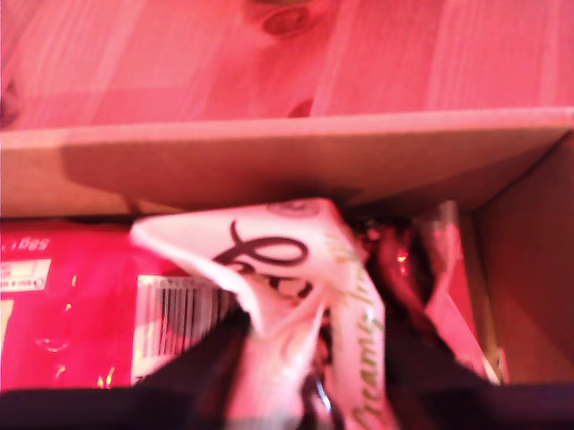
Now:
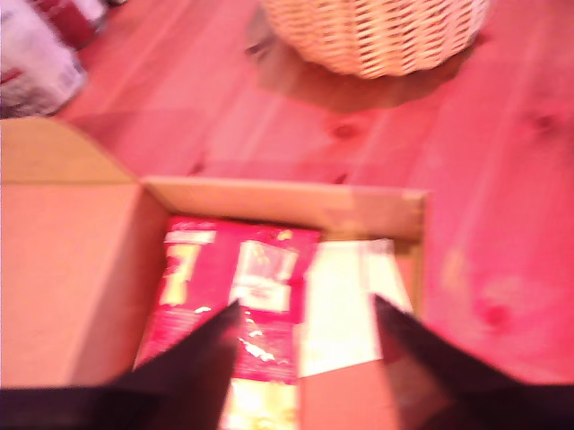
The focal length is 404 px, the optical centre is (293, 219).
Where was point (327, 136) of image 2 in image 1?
[257, 34]
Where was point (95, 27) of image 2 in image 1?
out of view
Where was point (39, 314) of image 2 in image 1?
out of view
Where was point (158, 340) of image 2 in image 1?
out of view
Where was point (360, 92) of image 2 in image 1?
out of view
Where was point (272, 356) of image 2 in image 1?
out of view
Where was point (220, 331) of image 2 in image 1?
on the gripper
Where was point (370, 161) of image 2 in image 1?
[345, 73]
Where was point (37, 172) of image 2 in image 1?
out of view
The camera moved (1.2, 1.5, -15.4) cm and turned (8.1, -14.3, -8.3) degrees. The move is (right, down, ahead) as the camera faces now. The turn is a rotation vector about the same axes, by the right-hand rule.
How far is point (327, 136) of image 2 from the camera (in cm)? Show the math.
Same point in image 1: (257, 34)
Lens distortion: small
With the camera's turn undone = (257, 34) rotated by (-8.1, 14.3, 8.3) degrees = (380, 101)
Parallax in x = 380 - 327 = 53 px
Pixels from centre = 380 - 293 = 87 px
Depth = (focal length * move right - pixels from centre * move ahead) / parallax = (404 * 1.2 - 87 * (-15.4)) / 53 = (484.8 - (-1339.8)) / 53 = 1824.6 / 53 = 34.4 cm
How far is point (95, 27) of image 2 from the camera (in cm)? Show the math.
Same point in image 1: out of view, so can't triangulate
Depth by eye ~ 49.6 cm
